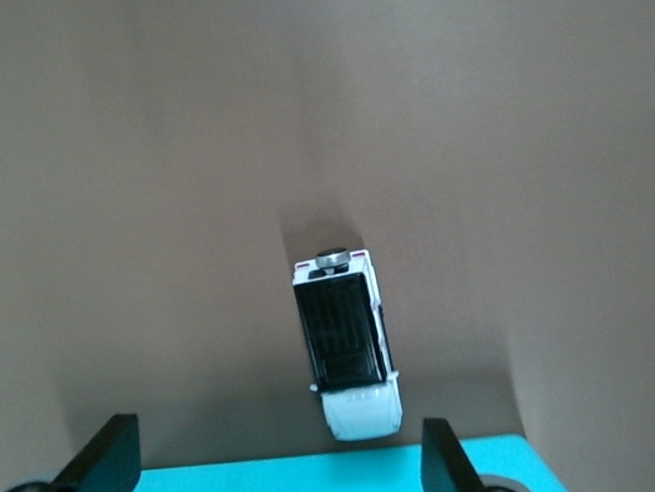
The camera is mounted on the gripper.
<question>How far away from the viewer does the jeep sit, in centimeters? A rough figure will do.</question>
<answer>Maybe 29 centimeters.</answer>
